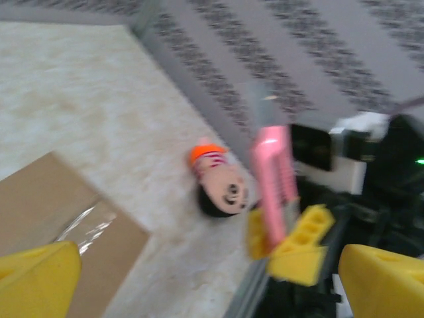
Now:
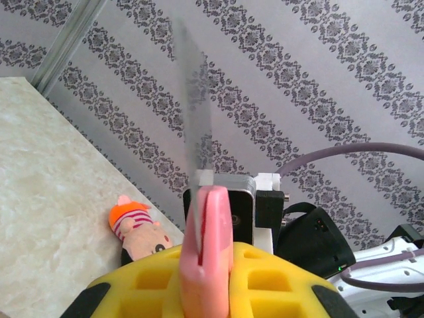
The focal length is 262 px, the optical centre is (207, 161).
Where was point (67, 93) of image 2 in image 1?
[161, 39]
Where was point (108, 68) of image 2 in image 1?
[197, 13]
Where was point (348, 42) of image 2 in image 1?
out of view
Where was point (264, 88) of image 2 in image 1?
[365, 31]
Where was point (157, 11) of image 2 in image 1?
out of view
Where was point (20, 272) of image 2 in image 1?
[122, 187]
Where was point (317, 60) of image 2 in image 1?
out of view
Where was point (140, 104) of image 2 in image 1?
[225, 50]
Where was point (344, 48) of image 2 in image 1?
out of view
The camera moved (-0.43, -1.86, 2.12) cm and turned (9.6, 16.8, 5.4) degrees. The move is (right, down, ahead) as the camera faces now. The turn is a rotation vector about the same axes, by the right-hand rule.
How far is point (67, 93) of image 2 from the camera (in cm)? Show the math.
In image 1: (161, 39)
Lens distortion: small
With the camera's turn undone = (161, 39) rotated by (-9.6, -16.8, -5.4) degrees = (71, 88)
Parallax in y = 88 - 93 = -5 px, too small to triangulate
Depth by eye ~ 74.1 cm
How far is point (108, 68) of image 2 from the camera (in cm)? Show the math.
In image 1: (197, 13)
Lens distortion: small
With the camera's turn undone = (197, 13) rotated by (-9.6, -16.8, -5.4) degrees = (109, 65)
Parallax in y = 65 - 68 = -3 px, too small to triangulate
Depth by eye ~ 70.0 cm
